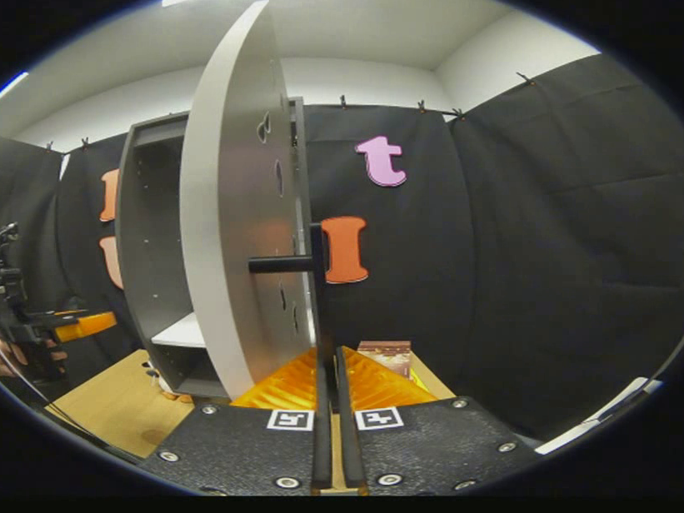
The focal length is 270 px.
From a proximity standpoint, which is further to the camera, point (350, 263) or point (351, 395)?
point (350, 263)

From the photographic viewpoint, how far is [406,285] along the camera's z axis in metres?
1.144

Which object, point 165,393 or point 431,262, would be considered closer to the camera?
point 165,393

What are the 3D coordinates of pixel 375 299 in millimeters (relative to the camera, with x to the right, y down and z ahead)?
(145, 210, 1128)

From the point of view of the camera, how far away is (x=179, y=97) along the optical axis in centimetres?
127.0

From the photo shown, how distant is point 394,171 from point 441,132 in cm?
40.5

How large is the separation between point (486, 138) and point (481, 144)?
0.151 ft

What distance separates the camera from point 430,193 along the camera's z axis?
1153mm

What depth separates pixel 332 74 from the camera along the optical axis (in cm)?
156.8

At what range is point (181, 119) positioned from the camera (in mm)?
452

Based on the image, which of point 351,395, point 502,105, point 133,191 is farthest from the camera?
point 502,105

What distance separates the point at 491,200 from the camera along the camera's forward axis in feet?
3.469

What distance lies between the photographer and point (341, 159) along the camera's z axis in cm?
108.5

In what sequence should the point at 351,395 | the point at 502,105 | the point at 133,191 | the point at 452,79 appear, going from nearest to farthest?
the point at 351,395 < the point at 133,191 < the point at 502,105 < the point at 452,79

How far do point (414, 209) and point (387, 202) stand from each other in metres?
0.129

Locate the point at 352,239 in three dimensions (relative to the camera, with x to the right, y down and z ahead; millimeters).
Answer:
(46, -80, 1103)

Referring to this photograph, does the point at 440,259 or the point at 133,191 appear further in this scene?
the point at 440,259

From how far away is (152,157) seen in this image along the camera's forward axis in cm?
52.0

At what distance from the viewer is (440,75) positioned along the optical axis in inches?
65.11

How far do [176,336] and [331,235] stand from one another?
73.3cm

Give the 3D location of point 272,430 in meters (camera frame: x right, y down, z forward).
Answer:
(-0.019, 0.057, 0.059)

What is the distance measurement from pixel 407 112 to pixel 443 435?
1.431 meters

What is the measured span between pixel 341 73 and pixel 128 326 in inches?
91.77
